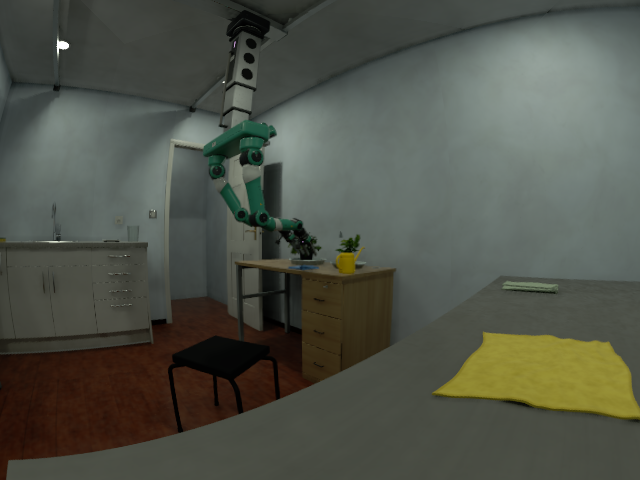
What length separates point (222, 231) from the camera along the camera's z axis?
3.954 m

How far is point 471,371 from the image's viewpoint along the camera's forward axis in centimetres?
38.0

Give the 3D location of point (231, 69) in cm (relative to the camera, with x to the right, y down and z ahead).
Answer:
(-52.5, -101.2, 146.1)

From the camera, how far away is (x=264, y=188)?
126.48 inches

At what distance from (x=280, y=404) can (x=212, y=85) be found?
9.511 ft

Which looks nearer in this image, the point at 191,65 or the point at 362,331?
the point at 362,331

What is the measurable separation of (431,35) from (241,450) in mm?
2466

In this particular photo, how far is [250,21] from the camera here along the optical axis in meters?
1.411

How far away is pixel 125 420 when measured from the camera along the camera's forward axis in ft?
3.493

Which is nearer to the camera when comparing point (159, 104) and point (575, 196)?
point (575, 196)

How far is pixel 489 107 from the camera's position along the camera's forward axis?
1.515m

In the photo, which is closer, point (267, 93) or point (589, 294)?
point (589, 294)

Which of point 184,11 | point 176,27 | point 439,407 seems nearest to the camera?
point 439,407

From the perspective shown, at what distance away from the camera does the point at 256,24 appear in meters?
1.445

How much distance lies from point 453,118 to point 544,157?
67.1 cm

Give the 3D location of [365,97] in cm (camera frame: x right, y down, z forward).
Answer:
(38.2, -119.8, 221.7)

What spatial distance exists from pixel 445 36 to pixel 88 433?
3.326 meters

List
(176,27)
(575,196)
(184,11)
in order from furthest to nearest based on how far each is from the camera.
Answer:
1. (176,27)
2. (184,11)
3. (575,196)

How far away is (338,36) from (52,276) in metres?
2.904

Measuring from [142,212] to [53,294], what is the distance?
130.4 cm

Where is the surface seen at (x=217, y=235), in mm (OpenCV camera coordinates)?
(-1503, -66, 4072)

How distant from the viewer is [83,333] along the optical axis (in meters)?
1.733

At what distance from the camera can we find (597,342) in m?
0.365
